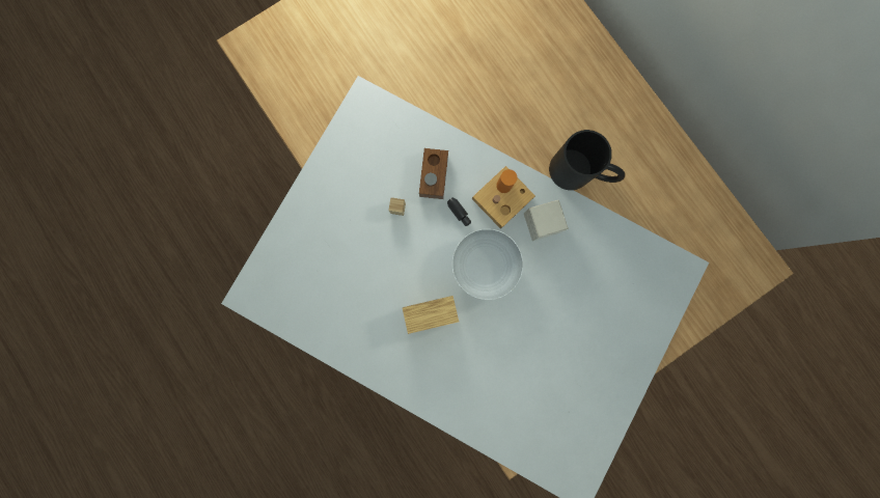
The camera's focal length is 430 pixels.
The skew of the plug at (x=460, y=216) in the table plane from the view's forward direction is 37 deg.
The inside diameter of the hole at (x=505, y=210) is 1.7 centimetres.
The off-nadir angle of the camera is 6 deg.
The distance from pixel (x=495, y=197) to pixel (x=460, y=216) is 6.2 centimetres.
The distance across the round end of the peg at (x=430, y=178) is 1.9 centimetres.
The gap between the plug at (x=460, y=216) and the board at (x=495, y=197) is 2.1 centimetres.
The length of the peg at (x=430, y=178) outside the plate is 0.8 centimetres.
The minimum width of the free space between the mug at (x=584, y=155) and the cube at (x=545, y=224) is 3.4 centimetres.
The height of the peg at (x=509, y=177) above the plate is 4.9 centimetres.
